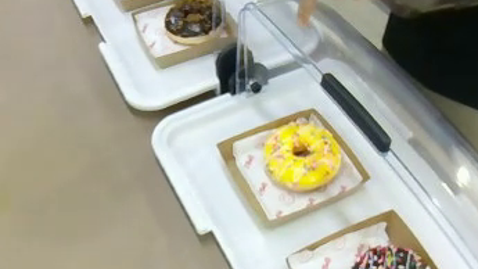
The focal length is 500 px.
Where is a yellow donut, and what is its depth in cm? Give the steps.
Location: (304, 154)
Opposite edges: (265, 156), (340, 156)
Size in pixels = 340 − 265 = 75 px
Physical size ≈ 9.1 cm
Depth = focal length × physical size ÷ size in pixels = 500 × 9.1 ÷ 75 = 60.7 cm
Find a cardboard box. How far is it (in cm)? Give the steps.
Location: (226, 147)
Opposite edges: (240, 188), (344, 142)
Size in pixels = √((344 − 240)² + (188 − 142)²) = 114 px
Physical size ≈ 14.3 cm
Depth = focal length × physical size ÷ size in pixels = 500 × 14.3 ÷ 114 = 62.7 cm
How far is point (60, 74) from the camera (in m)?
0.769
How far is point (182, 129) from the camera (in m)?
0.655
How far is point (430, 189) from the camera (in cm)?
37.3
